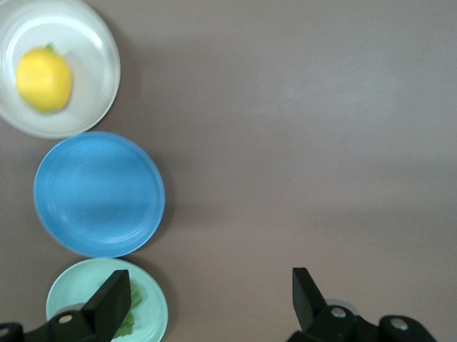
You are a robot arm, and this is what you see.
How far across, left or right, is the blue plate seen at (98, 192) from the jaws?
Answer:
left 196 millimetres
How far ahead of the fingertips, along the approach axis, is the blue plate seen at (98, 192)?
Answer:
278 millimetres
